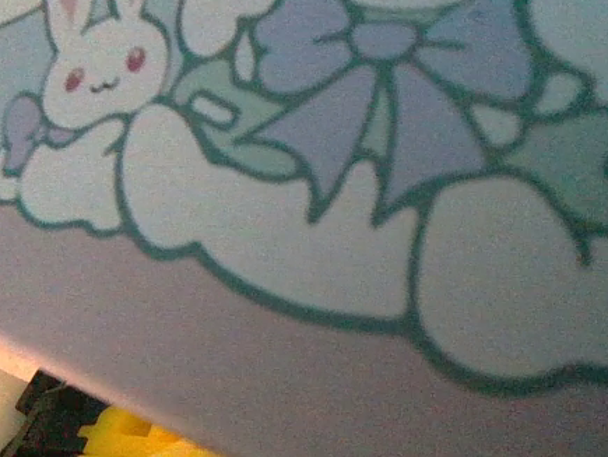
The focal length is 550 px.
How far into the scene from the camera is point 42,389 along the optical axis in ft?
0.53

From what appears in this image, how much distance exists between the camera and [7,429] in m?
0.16

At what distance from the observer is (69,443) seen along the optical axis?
0.453 feet

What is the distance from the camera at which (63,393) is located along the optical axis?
0.15m
